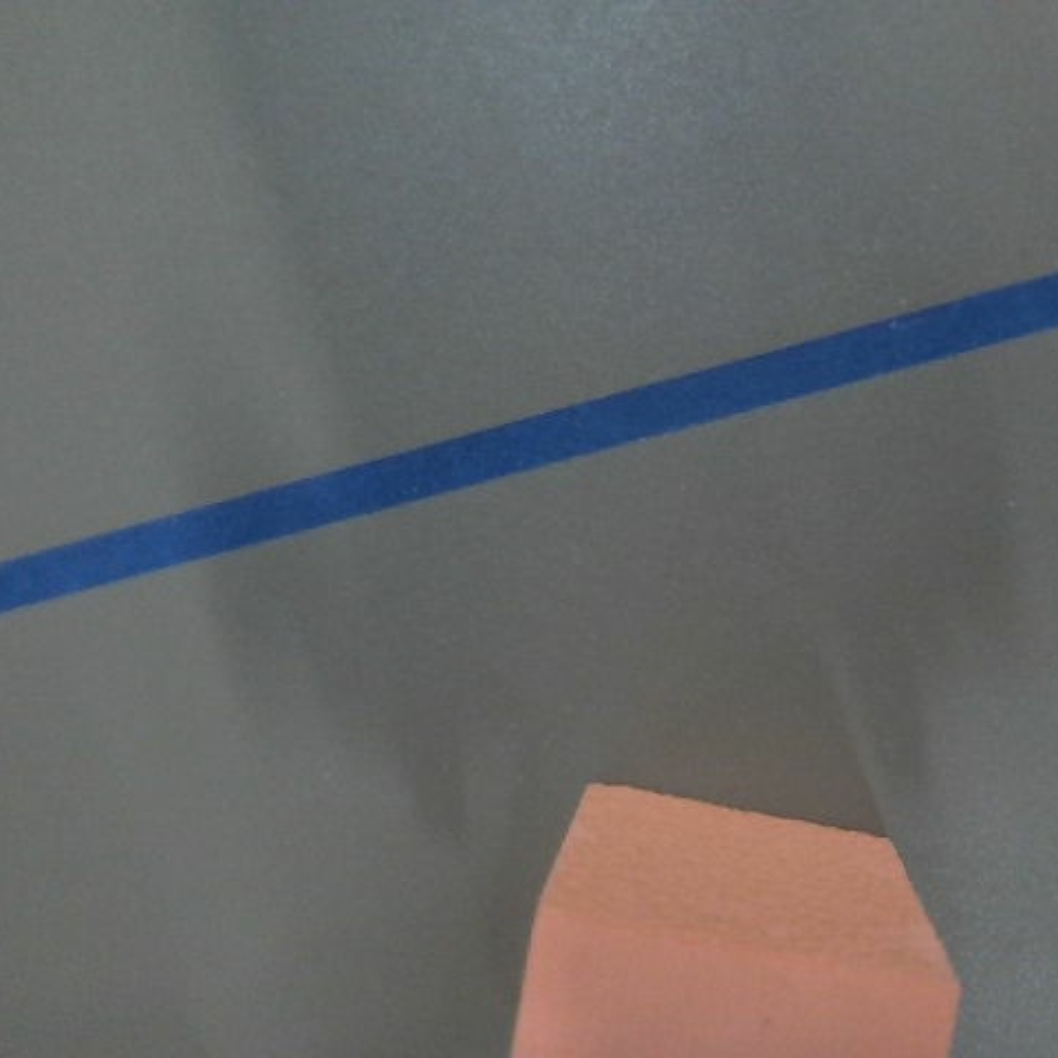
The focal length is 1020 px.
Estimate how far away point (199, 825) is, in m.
0.210
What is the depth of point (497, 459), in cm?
20.4
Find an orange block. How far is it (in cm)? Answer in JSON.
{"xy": [730, 940], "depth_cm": 14.1}
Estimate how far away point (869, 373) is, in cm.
19.9
